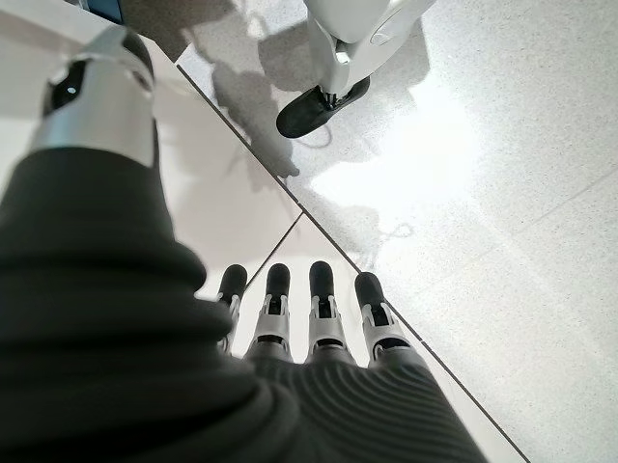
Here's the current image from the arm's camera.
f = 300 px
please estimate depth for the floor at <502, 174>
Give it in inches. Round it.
Approximately 23in.

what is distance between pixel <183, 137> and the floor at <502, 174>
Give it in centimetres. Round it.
The distance is about 56cm.

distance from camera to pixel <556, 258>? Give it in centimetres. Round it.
Its depth is about 60cm.

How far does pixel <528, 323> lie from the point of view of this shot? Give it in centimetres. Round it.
Its depth is about 64cm.

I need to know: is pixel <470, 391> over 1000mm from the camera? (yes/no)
No.

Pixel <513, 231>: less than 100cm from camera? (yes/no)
Yes.

